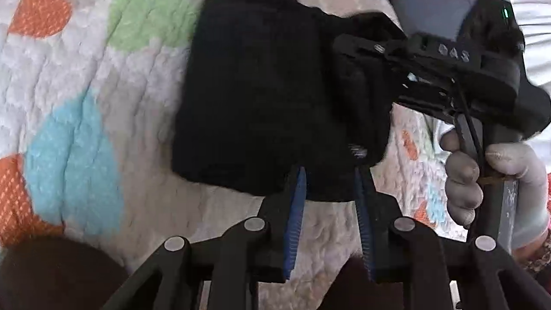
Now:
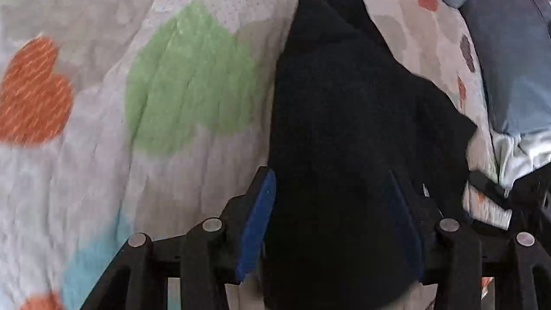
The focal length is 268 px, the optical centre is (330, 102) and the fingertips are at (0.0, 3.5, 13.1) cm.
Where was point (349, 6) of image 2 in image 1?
out of view
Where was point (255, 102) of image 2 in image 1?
[192, 29]
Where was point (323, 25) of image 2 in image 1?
out of view
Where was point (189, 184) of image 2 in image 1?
[140, 73]
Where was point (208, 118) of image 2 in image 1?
[159, 34]
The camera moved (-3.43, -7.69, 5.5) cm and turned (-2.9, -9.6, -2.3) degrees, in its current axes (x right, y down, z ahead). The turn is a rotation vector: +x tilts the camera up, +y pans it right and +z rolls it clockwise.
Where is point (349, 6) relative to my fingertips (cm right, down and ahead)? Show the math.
In image 1: out of view, so can't triangulate
Depth: about 21.0 cm
Right of the camera: about 1.5 cm
Down from the camera: about -7.9 cm
From the fingertips = (right, down, depth) - fingertips = (1.5, -7.9, 21.0) - (0.0, 3.5, 13.1) = (1.5, -11.4, 7.9) cm
Between the fingers? no
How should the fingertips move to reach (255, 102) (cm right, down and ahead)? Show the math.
In image 1: (192, 29)
Lens distortion: too large to triangulate
Depth: about 16.3 cm
Right of the camera = (x - centre x) * depth / focal length = (255 - 330) * 16.3 / 268 = -4.6 cm
Down from the camera = (y - centre y) * depth / focal length = (102 - 102) * 16.3 / 268 = 0.0 cm
From the fingertips = (right, down, depth) - fingertips = (-4.6, 0.0, 16.3) - (0.0, 3.5, 13.1) = (-4.6, -3.5, 3.2) cm
Between the fingers? no
